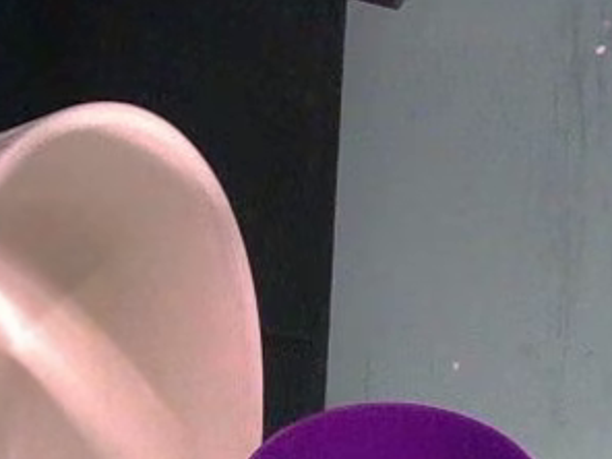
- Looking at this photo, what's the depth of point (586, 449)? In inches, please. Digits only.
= 29
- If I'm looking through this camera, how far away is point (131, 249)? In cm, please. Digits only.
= 21
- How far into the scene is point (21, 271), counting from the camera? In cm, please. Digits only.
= 22
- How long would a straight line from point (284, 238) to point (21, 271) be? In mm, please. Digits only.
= 257
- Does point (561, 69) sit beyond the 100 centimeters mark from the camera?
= no
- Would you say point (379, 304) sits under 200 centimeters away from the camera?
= yes
